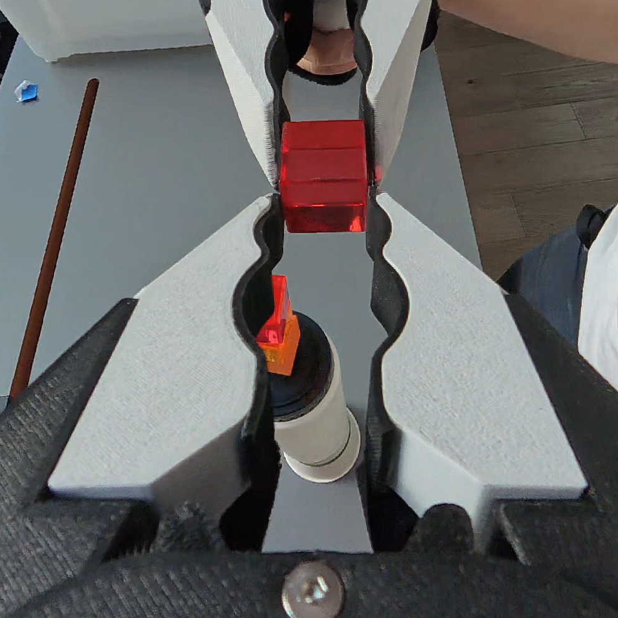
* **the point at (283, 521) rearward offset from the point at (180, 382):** 49.0 centimeters
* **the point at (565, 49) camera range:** 32.6 centimeters
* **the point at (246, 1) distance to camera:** 15.3 centimeters
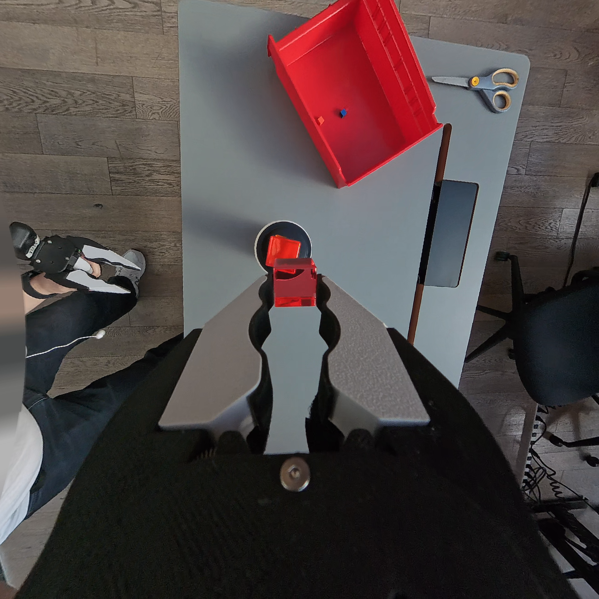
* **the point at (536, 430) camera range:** 171.0 centimeters
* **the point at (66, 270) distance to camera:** 47.2 centimeters
